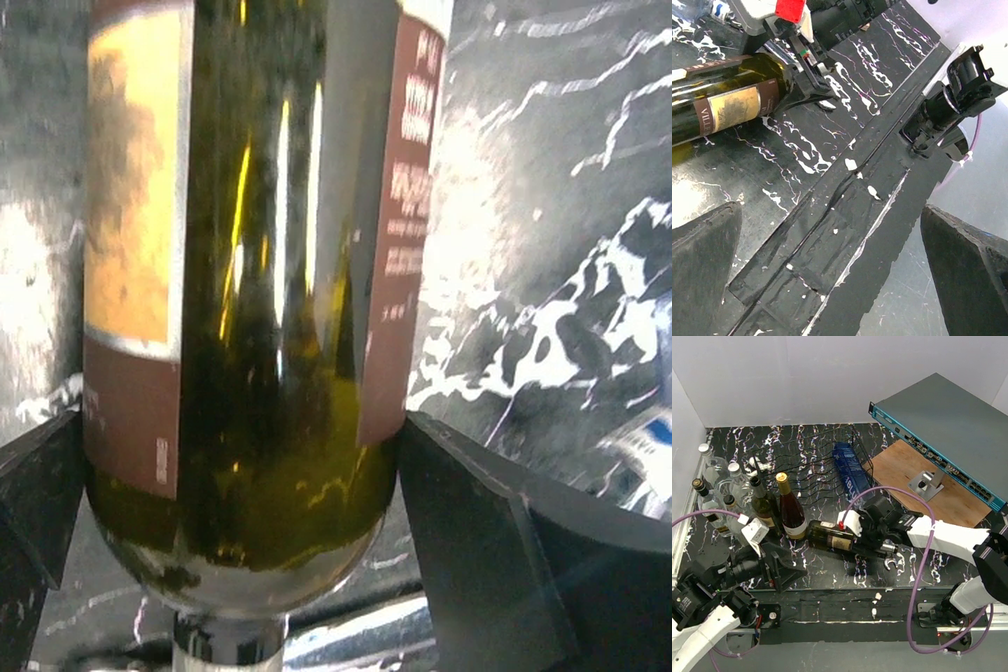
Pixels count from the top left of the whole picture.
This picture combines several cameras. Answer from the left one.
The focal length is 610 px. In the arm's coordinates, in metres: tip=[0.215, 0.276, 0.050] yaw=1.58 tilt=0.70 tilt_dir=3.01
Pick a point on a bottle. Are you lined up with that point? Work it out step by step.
Bottle: at (244, 350)
Going straight down, the gripper lands at: (242, 420)
Offset right in the image: about -0.004 m
Offset up in the image: about 0.025 m
Image right, in the arm's axes = (cos(yaw), sin(yaw)) = (cos(1.58), sin(1.58)) = (-0.009, 1.000)
Image up, in the arm's axes = (-sin(yaw), cos(yaw)) = (-1.000, -0.009)
Move = offset right * image right + offset up * image up = -0.004 * (-0.009, 1.000) + 0.025 * (-1.000, -0.009) = (-0.025, -0.004) m
Target = tip + move = (0.215, 0.276) + (-0.025, -0.004) = (0.190, 0.272) m
Distance to move = sqrt((-0.025)^2 + (-0.004)^2) = 0.025 m
Lined up (within 0.02 m)? 0.025 >= 0.02, so no
